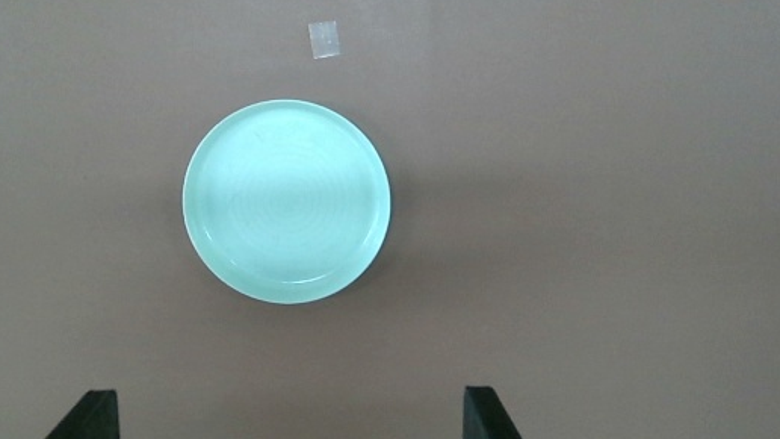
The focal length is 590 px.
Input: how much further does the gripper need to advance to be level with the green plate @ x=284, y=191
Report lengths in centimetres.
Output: roughly 37.2 cm
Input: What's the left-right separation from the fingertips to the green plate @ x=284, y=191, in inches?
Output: 1.2 in to the left
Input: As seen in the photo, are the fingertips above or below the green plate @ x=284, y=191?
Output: below
